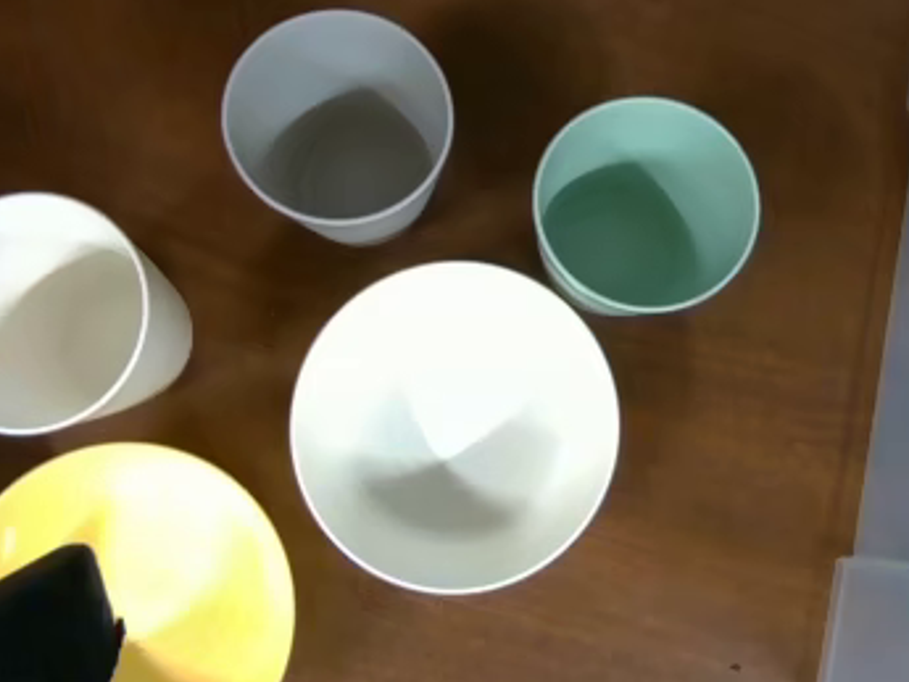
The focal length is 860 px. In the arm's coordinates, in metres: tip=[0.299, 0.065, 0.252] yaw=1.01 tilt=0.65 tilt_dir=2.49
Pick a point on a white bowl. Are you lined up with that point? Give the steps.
White bowl: at (454, 398)
Where the gripper would land if lowered straight down: (481, 490)
Error right in the picture: about -0.012 m
Error up in the picture: about 0.036 m
Picture right, in the arm's axes = (cos(yaw), sin(yaw)) = (cos(1.01), sin(1.01)) = (0.532, 0.847)
Picture up, in the arm's axes = (-sin(yaw), cos(yaw)) = (-0.847, 0.532)
Move = error right * picture right + error up * picture up = -0.012 * (0.532, 0.847) + 0.036 * (-0.847, 0.532) = (-0.037, 0.009) m
New position = tip + move = (0.299, 0.065) + (-0.037, 0.009) = (0.262, 0.074) m
Distance to move = sqrt((-0.037)^2 + 0.009^2) = 0.038 m
Lined up (within 0.02 m)? 0.038 >= 0.02, so no
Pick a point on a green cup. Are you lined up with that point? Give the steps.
Green cup: at (646, 193)
Where the gripper would land if lowered straight down: (481, 490)
Error right in the picture: about 0.068 m
Error up in the picture: about 0.125 m
Picture right, in the arm's axes = (cos(yaw), sin(yaw)) = (cos(1.01), sin(1.01)) = (0.532, 0.847)
Picture up, in the arm's axes = (-sin(yaw), cos(yaw)) = (-0.847, 0.532)
Move = error right * picture right + error up * picture up = 0.068 * (0.532, 0.847) + 0.125 * (-0.847, 0.532) = (-0.070, 0.124) m
New position = tip + move = (0.299, 0.065) + (-0.070, 0.124) = (0.229, 0.189) m
Distance to move = sqrt((-0.070)^2 + 0.124^2) = 0.142 m
Lined up (within 0.02 m)? 0.142 >= 0.02, so no
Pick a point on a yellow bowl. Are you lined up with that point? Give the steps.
Yellow bowl: at (133, 498)
Where the gripper would land if lowered straight down: (481, 490)
Error right in the picture: about -0.137 m
Error up in the picture: about -0.006 m
Picture right, in the arm's axes = (cos(yaw), sin(yaw)) = (cos(1.01), sin(1.01)) = (0.532, 0.847)
Picture up, in the arm's axes = (-sin(yaw), cos(yaw)) = (-0.847, 0.532)
Move = error right * picture right + error up * picture up = -0.137 * (0.532, 0.847) + (-0.006) * (-0.847, 0.532) = (-0.068, -0.119) m
New position = tip + move = (0.299, 0.065) + (-0.068, -0.119) = (0.231, -0.054) m
Distance to move = sqrt((-0.068)^2 + (-0.119)^2) = 0.137 m
Lined up (within 0.02 m)? 0.137 >= 0.02, so no
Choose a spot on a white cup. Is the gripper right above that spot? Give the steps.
White cup: at (48, 325)
Where the gripper would land if lowered straight down: (481, 490)
Error right in the picture: about -0.175 m
Error up in the picture: about 0.062 m
Picture right, in the arm's axes = (cos(yaw), sin(yaw)) = (cos(1.01), sin(1.01)) = (0.532, 0.847)
Picture up, in the arm's axes = (-sin(yaw), cos(yaw)) = (-0.847, 0.532)
Move = error right * picture right + error up * picture up = -0.175 * (0.532, 0.847) + 0.062 * (-0.847, 0.532) = (-0.146, -0.115) m
New position = tip + move = (0.299, 0.065) + (-0.146, -0.115) = (0.153, -0.050) m
Distance to move = sqrt((-0.146)^2 + (-0.115)^2) = 0.186 m
Lined up (within 0.02 m)? 0.186 >= 0.02, so no
